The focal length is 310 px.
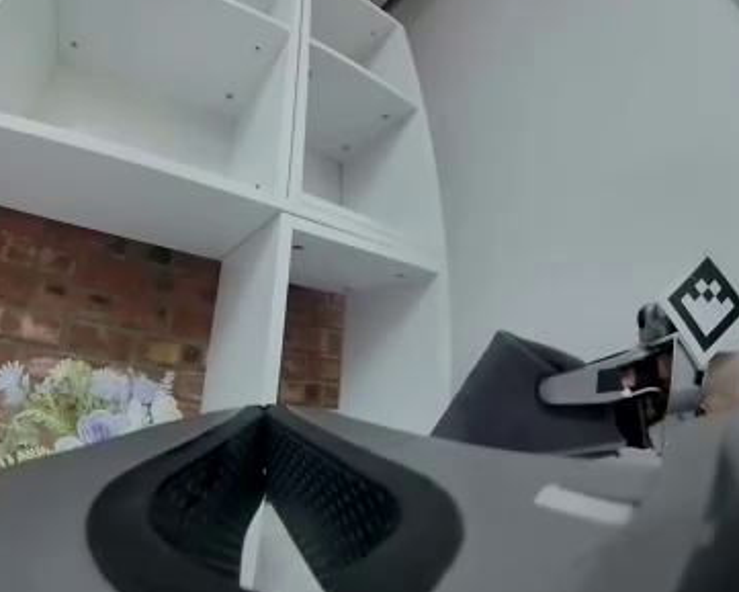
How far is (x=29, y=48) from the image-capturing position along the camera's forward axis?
17.6 cm

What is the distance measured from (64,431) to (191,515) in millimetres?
227

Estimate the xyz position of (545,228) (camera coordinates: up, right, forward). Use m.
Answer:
(0.150, 0.430, 0.738)

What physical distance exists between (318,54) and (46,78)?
1.633 feet

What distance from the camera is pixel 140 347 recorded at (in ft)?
1.41

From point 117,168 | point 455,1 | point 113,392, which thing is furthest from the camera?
point 455,1

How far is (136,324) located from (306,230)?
363mm

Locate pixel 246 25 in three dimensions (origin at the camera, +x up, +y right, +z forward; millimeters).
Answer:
(420, -161, 345)

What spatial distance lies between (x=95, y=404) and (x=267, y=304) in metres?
0.21

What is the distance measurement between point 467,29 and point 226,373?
4.402 ft

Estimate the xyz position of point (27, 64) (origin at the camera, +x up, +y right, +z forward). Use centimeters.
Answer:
(34.2, -47.3, 18.9)

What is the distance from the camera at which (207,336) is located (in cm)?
52.2

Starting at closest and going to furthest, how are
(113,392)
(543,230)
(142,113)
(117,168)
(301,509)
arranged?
(301,509)
(117,168)
(113,392)
(142,113)
(543,230)

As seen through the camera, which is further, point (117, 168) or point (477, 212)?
point (477, 212)

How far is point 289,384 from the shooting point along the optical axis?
2.080 feet

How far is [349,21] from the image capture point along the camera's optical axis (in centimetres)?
61.1

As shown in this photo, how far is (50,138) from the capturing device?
0.15 metres

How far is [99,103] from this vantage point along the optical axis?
1.131 ft

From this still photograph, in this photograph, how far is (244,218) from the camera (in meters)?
0.33

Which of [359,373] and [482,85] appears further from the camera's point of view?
[482,85]

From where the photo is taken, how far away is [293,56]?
1.212 feet

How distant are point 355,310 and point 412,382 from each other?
190mm

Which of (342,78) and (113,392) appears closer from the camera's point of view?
(113,392)
